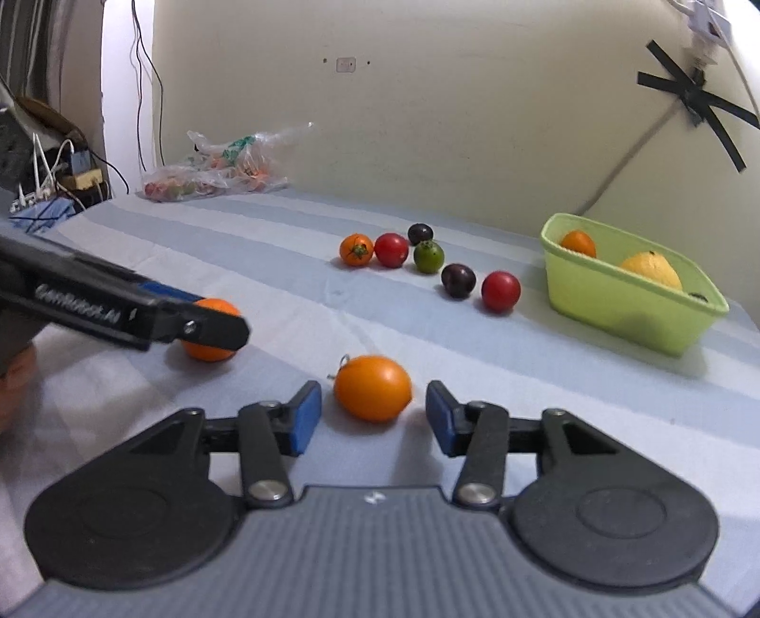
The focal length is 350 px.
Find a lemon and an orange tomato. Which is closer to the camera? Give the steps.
Lemon: at (651, 269), depth ≈ 19.6 cm
Orange tomato: at (373, 388), depth ≈ 13.1 cm
Comparison: 13.1 < 19.6
Answer: orange tomato
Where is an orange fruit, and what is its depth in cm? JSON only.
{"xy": [577, 243], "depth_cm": 30.1}
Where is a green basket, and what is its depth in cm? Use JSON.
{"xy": [618, 295], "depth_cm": 20.1}
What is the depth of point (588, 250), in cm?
29.8
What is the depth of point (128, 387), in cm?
15.9
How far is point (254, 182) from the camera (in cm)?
53.7
